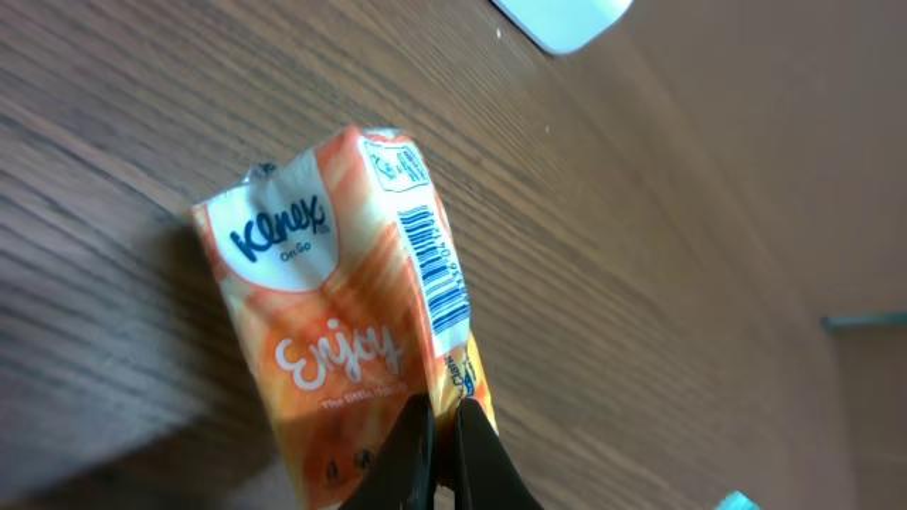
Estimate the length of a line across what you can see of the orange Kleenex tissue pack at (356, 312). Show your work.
True size: about 5.0 cm
Opposite edges: (245, 355), (461, 273)
Size in pixels = sqrt((461 - 245)^2 + (355 - 273)^2) = 231 px
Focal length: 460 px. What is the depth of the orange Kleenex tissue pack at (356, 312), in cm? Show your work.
Depth = focal length * true size / size in pixels = 460 * 5.0 / 231 = 10.0 cm
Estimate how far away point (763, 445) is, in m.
0.435
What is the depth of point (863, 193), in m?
0.517
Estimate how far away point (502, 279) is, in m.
0.232
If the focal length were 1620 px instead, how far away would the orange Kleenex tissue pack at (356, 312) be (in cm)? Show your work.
Depth = focal length * true size / size in pixels = 1620 * 5.0 / 231 = 35.1 cm
